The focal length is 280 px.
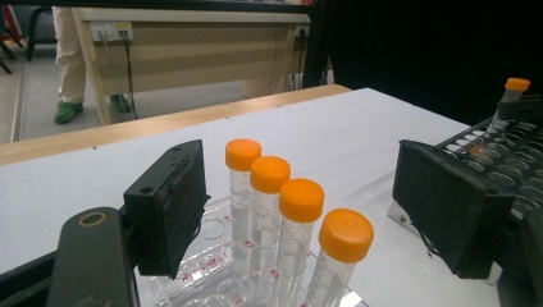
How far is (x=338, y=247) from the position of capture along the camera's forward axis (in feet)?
0.350

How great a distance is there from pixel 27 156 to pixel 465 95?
1.236m

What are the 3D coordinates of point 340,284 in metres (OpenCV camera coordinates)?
(0.030, 0.057, 0.120)

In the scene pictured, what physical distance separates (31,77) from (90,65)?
5.866ft

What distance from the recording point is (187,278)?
0.206m

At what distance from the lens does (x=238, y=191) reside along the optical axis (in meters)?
0.166

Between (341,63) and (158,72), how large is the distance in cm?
99.5

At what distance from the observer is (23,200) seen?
26.8cm

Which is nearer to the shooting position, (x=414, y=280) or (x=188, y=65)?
(x=414, y=280)

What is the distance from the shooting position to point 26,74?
101.85 inches

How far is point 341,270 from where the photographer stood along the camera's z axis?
0.114m

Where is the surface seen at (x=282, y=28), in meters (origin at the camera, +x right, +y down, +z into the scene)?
(0.077, -0.784, 1.747)

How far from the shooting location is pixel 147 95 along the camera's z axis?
2326mm

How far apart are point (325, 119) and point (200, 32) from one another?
4.097ft

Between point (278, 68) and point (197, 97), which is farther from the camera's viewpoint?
point (197, 97)

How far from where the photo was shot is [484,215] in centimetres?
6.9

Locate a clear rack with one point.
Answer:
(205,274)

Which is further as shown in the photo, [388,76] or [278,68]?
[278,68]
